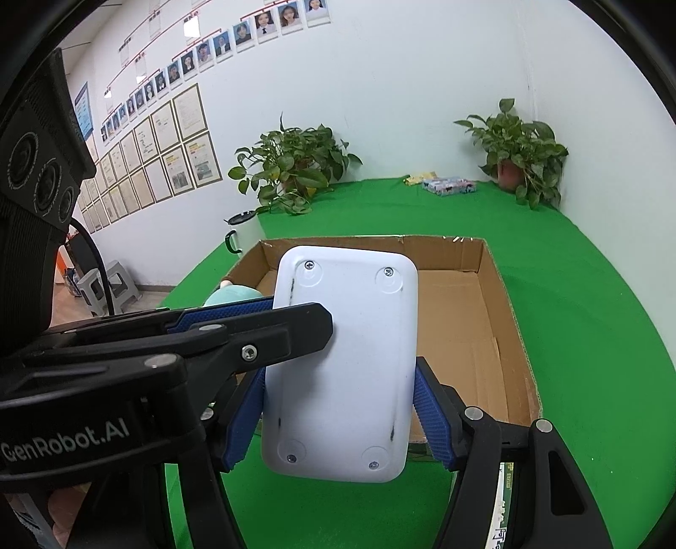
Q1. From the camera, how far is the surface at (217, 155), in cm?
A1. Roughly 121.7 centimeters.

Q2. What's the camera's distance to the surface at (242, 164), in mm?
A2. Approximately 1065 millimeters.

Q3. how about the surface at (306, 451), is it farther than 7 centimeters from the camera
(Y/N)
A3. Y

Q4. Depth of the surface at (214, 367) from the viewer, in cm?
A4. Roughly 6.0 centimeters from the viewpoint.

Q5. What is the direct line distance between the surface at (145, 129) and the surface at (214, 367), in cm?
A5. Best guess: 204.3 centimeters.

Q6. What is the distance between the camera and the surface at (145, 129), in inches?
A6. Depth: 44.9 inches.

